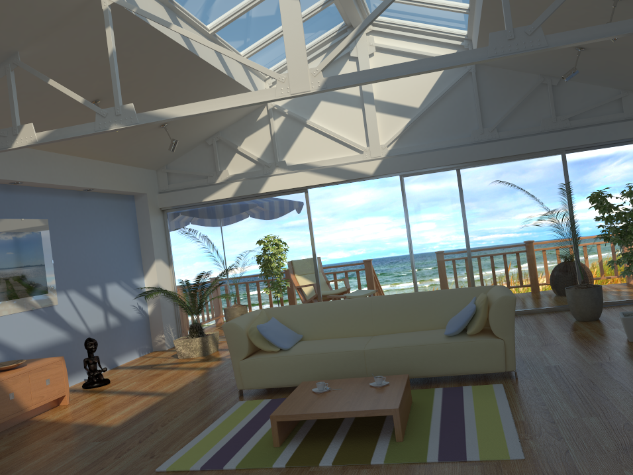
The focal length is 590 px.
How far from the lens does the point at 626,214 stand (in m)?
5.23

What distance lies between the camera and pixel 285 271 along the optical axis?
8.20 m

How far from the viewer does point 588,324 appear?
6272 mm

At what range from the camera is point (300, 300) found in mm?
8154

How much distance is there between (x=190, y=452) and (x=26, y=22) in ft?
10.5

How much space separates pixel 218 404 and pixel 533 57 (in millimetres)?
5116

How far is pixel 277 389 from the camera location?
514 cm

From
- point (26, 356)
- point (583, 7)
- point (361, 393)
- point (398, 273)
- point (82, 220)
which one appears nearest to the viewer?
point (361, 393)

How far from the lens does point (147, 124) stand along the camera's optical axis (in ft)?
13.8

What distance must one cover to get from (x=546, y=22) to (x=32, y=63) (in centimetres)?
459

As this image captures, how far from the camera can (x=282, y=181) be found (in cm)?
805

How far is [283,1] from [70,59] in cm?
205

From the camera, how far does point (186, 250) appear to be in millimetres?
8533

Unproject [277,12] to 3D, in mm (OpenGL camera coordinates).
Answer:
(-436, 2532, -6578)

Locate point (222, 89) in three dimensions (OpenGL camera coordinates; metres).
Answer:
(-1.12, 1.77, -7.01)

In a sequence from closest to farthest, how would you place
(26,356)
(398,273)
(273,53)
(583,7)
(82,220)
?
(583,7) < (26,356) < (82,220) < (273,53) < (398,273)

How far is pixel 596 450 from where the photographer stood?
3021mm

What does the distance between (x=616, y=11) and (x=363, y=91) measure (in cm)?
344

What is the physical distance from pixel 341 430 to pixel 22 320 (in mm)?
3761

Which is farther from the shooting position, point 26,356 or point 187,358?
point 187,358

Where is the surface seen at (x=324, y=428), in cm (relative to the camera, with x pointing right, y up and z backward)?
(5, -126, -387)

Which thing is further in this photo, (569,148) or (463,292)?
(569,148)

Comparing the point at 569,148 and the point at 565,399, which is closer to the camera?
the point at 565,399
